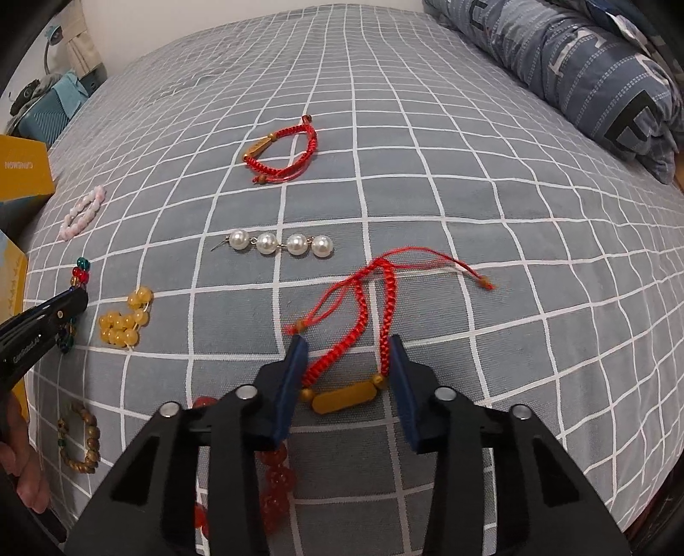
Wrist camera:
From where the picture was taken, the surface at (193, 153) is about 0.197 m away.
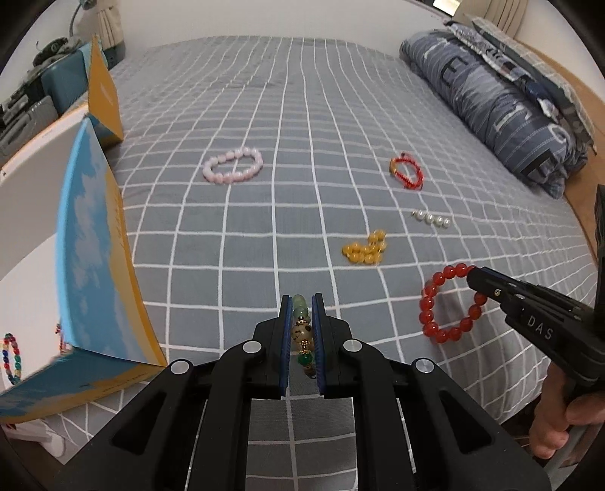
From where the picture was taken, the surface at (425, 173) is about 0.327 m away.
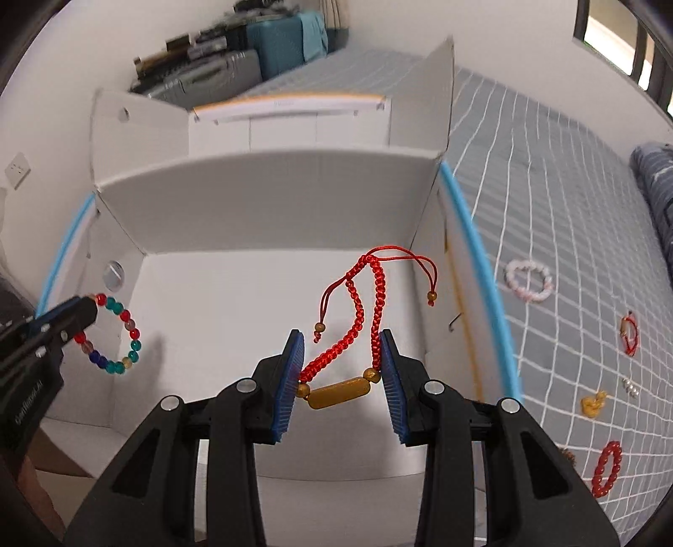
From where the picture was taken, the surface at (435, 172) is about 0.186 m away.
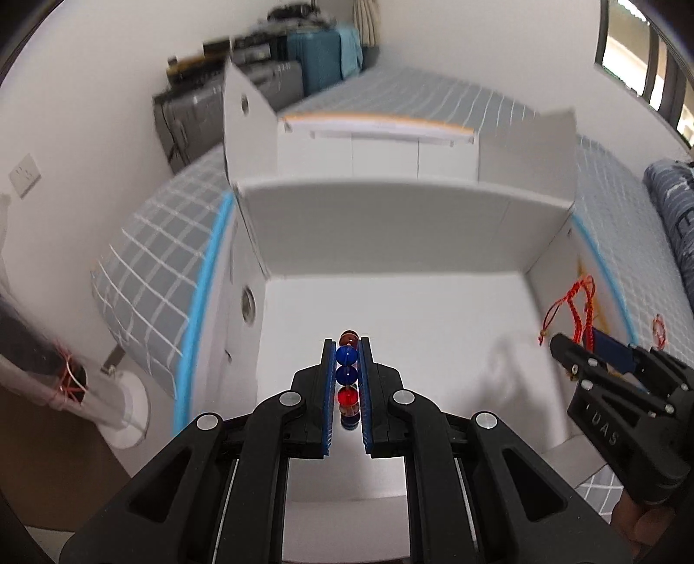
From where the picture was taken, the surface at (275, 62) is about 0.624 m away.
